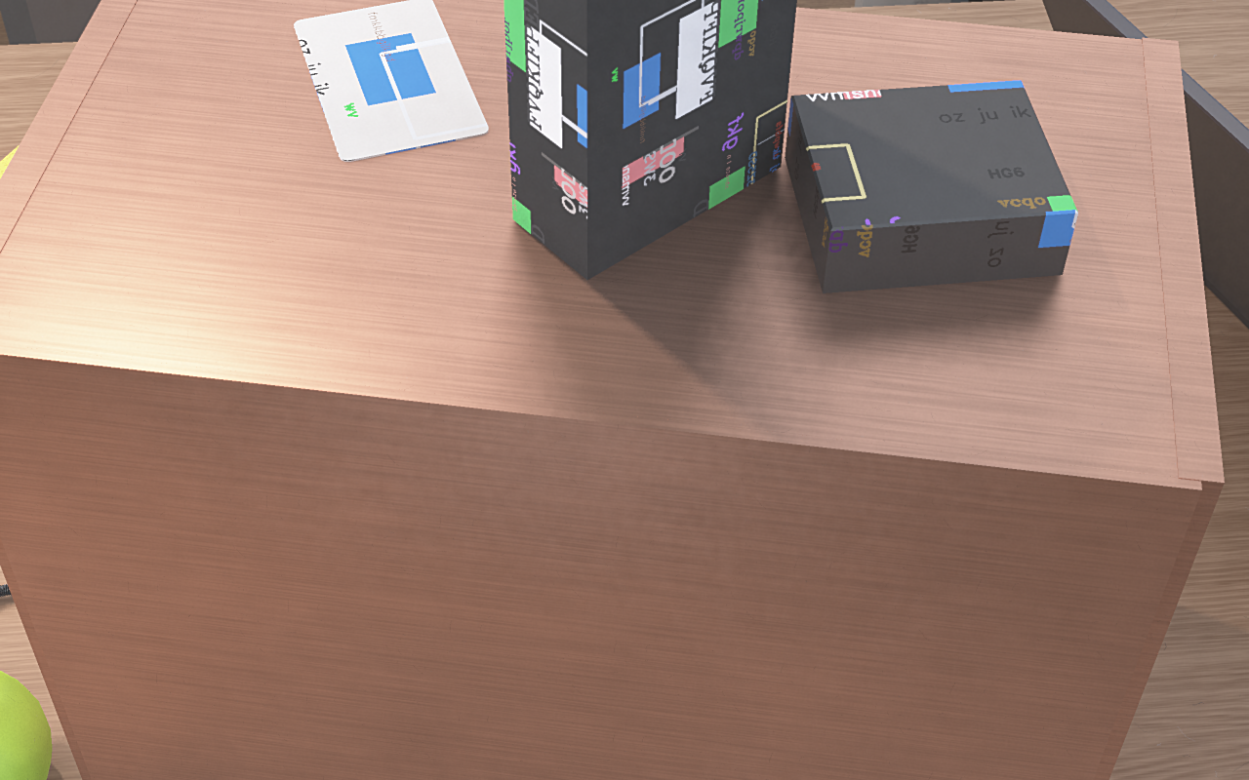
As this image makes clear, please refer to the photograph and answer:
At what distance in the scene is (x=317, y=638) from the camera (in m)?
0.675

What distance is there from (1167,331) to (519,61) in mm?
224

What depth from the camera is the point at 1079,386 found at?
1.903ft

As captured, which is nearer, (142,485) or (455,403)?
(455,403)

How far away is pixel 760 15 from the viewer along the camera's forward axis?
0.589 metres

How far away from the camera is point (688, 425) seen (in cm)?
56.7

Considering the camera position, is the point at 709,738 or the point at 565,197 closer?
the point at 565,197

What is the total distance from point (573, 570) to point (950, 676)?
0.135 meters

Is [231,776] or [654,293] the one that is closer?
[654,293]

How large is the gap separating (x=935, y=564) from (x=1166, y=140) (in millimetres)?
185

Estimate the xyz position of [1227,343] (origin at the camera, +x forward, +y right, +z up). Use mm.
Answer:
(1031, 335, 26)

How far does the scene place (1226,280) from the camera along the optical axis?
3.341ft

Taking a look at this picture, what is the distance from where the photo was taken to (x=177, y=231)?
62.3 centimetres

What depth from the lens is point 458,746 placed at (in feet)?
2.349

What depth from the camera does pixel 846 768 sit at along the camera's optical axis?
2.262ft

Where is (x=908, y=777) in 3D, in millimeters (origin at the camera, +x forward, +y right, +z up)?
(688, 105, -144)

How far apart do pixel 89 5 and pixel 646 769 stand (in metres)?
2.181
